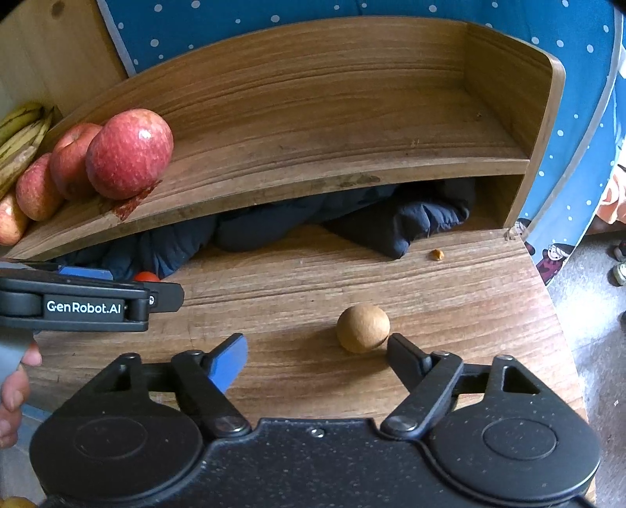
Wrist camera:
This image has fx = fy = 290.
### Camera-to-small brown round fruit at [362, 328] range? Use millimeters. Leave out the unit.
145

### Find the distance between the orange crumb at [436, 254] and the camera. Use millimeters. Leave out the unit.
186

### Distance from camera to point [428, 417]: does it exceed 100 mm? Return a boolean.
false

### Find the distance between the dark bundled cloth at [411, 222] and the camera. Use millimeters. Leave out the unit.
176

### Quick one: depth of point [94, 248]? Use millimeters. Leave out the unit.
187

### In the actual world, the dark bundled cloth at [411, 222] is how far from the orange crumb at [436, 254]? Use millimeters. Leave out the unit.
31

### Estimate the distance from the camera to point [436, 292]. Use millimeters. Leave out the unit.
172

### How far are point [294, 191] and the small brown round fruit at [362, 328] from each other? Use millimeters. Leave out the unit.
82

